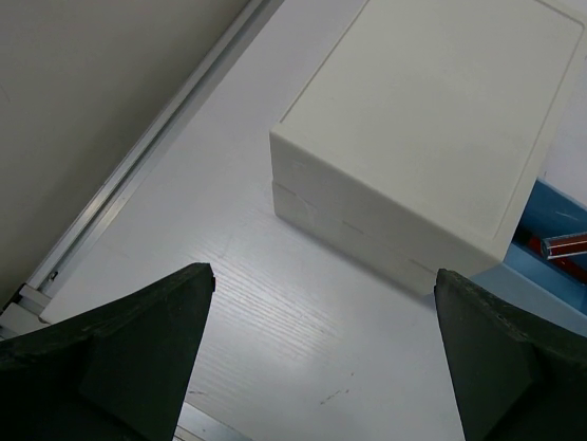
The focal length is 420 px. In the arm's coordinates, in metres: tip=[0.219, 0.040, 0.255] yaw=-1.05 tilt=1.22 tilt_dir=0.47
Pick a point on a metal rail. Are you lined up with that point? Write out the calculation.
Metal rail: pixel (159, 152)
Going straight down, the gripper lands at: (295, 334)
Offset right in the image ≈ -0.147 m
Offset up in the image ≈ 0.179 m
Image right, in the arm's axes = (cos(yaw), sin(yaw)) = (cos(-1.05), sin(-1.05)) = (0.498, -0.867)
Image up, in the arm's axes = (-sin(yaw), cos(yaw)) = (0.867, 0.498)
Move = offset right × image right + offset up × image up = -0.147 × (0.498, -0.867) + 0.179 × (0.867, 0.498) = (0.082, 0.217) m
Goal = tip + move = (0.219, 0.040) + (0.082, 0.217) = (0.301, 0.257) m
Distance to move = √(0.082² + 0.217²) = 0.232 m
Lined up (within 0.02 m)? 0.232 ≥ 0.02, so no
